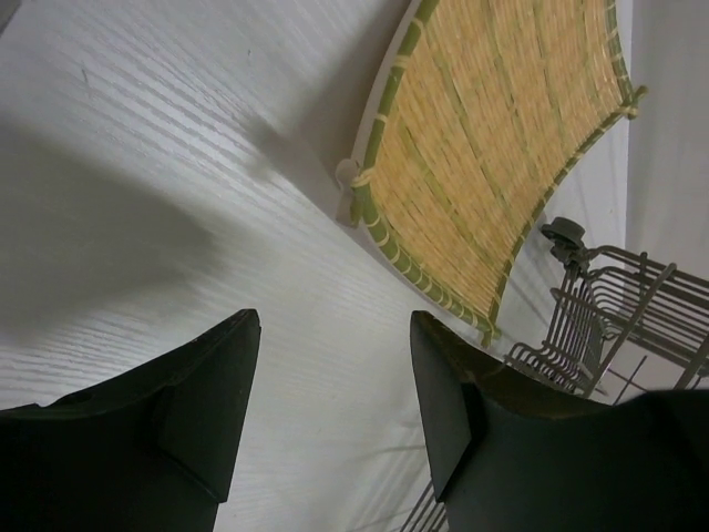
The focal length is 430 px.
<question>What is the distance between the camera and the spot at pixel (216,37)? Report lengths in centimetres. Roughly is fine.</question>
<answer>Approximately 12 centimetres</answer>
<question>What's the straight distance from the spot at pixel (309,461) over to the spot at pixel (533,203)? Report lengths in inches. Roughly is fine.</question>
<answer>Approximately 9 inches</answer>
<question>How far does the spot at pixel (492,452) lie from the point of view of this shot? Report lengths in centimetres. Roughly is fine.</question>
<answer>Approximately 7 centimetres</answer>
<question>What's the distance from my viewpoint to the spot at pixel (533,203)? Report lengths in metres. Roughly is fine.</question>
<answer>Approximately 0.32 metres</answer>
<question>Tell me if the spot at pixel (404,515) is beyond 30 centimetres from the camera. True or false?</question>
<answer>True</answer>
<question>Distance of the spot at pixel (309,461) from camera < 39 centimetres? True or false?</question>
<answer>True</answer>
